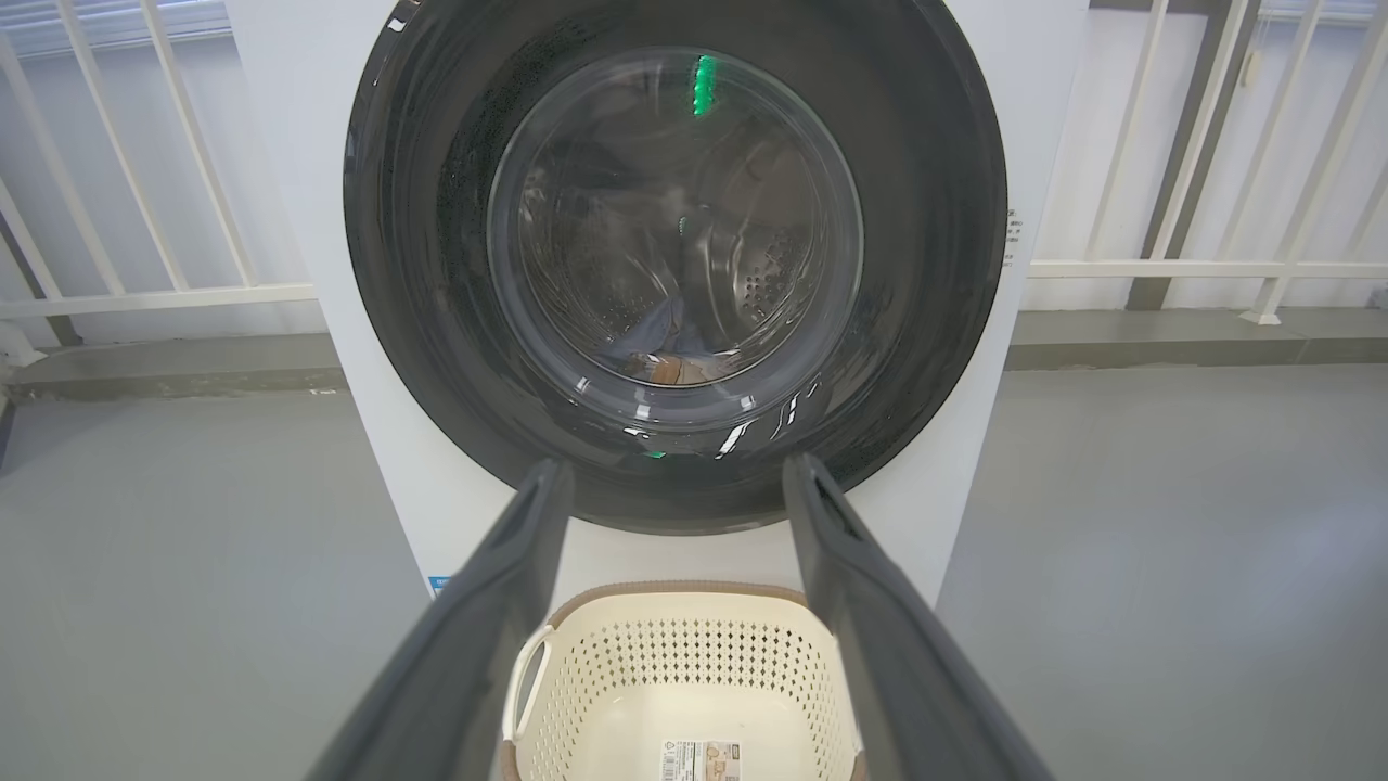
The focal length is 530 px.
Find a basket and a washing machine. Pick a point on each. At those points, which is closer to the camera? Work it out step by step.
Basket: pixel (677, 676), depth ≈ 55.9 cm
Washing machine: pixel (663, 209), depth ≈ 41.0 cm
Depths: 41.0 < 55.9
Closer: washing machine
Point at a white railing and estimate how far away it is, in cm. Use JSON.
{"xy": [1168, 267], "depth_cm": 123.9}
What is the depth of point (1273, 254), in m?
1.224
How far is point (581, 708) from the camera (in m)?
0.525
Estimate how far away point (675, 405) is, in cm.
47.1
